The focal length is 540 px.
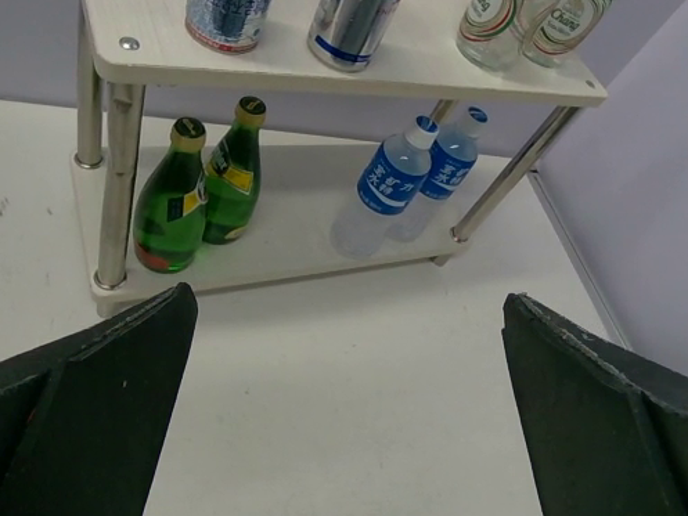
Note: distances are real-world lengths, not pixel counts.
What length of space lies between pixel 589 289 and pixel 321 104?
1.864ft

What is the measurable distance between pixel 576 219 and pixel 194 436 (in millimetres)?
814

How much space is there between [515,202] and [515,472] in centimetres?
48.7

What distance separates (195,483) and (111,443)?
1.579ft

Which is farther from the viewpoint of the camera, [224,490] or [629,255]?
[629,255]

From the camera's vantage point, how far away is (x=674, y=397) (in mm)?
77

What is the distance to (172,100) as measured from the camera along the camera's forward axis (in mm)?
746

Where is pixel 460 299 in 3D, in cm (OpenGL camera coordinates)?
(17.2, -6.1, -79.3)

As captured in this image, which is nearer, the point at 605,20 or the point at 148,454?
the point at 148,454

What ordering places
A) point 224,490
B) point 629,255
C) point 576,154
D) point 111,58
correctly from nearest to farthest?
point 111,58 < point 224,490 < point 629,255 < point 576,154

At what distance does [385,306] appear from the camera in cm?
73.7

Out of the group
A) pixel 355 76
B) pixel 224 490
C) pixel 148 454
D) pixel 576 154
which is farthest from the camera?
pixel 576 154

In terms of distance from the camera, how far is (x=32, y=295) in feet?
1.912

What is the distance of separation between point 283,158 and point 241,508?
16.71 inches

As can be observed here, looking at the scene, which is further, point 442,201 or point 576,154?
point 576,154

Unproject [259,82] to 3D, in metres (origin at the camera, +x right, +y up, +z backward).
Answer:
(-0.059, 0.124, -0.380)

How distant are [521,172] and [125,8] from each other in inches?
18.71

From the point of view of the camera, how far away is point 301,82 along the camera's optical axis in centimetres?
39.3

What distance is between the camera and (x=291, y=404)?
0.616 metres

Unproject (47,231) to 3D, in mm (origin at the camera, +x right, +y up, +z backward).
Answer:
(-336, 30, -627)

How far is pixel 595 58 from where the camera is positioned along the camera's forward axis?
89.6 centimetres

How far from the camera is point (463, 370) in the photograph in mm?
725

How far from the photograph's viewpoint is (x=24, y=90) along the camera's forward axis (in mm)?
705
